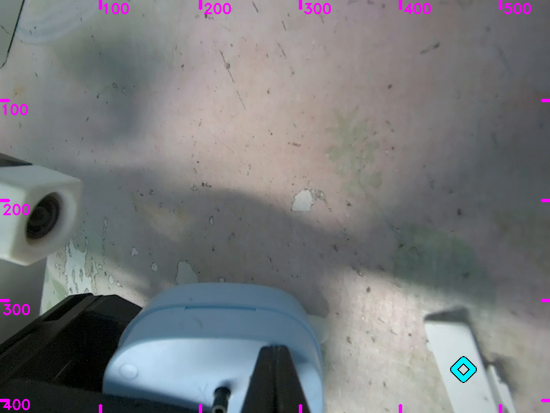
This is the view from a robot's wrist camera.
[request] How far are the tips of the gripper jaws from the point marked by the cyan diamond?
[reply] 7.9 cm
